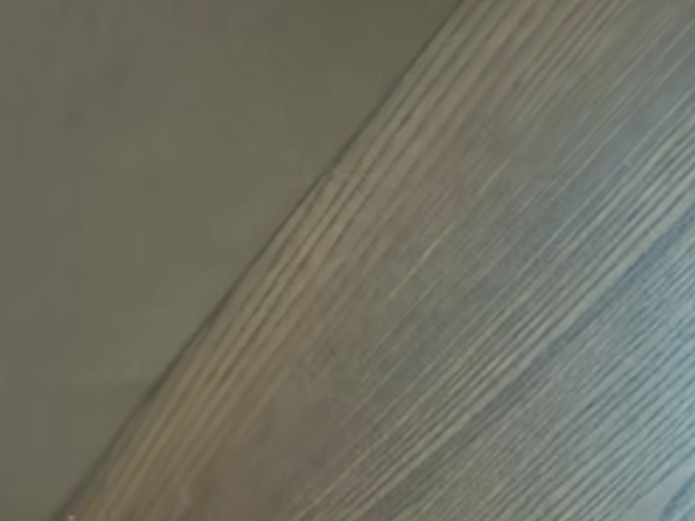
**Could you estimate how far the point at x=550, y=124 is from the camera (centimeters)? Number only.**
44.3

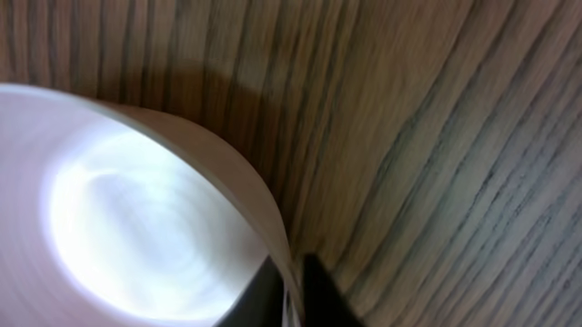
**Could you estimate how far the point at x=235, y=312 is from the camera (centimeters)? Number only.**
5.9

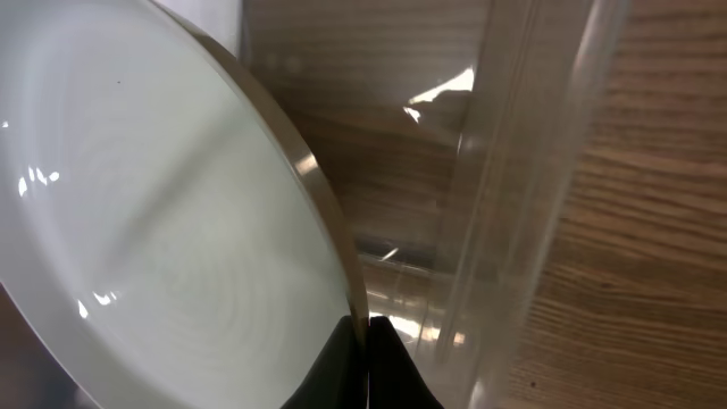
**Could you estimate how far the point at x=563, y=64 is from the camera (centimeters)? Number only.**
19.1

